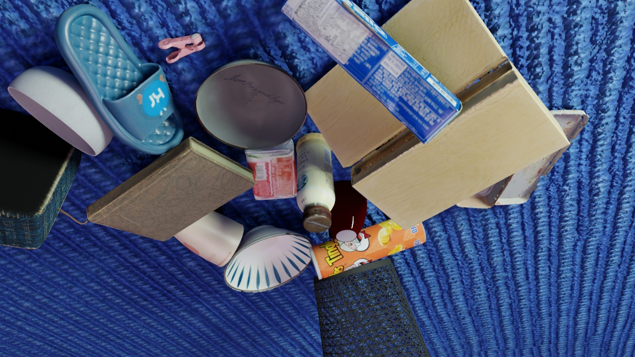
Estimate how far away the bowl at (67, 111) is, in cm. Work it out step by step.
Opposite edges: (21, 72), (109, 143)
True size across the line of sight ≈ 14.9 cm
Size in the image = √((109 − 21)² + (143 − 72)²) = 113 px
Focal length ≈ 460 px
Depth = focal length × true size ÷ size in the image = 460 × 14.9 ÷ 113 = 60.7 cm
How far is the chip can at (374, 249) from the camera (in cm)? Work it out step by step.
Opposite edges: (313, 263), (423, 225)
True size across the line of sight ≈ 21.7 cm
Size in the image = √((423 − 313)² + (263 − 225)²) = 116 px
Depth = focal length × true size ÷ size in the image = 460 × 21.7 ÷ 116 = 86.1 cm
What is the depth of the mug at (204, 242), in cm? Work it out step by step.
Opposite edges: (174, 234), (228, 262)
True size across the line of sight ≈ 10.9 cm
Size in the image = √((228 − 174)² + (262 − 234)²) = 61 px
Depth = focal length × true size ÷ size in the image = 460 × 10.9 ÷ 61 = 82.2 cm
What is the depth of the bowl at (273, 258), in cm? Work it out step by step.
Opposite edges: (227, 263), (309, 263)
True size across the line of sight ≈ 15.8 cm
Size in the image = 309 − 227 = 82 px
Depth = focal length × true size ÷ size in the image = 460 × 15.8 ÷ 82 = 88.6 cm
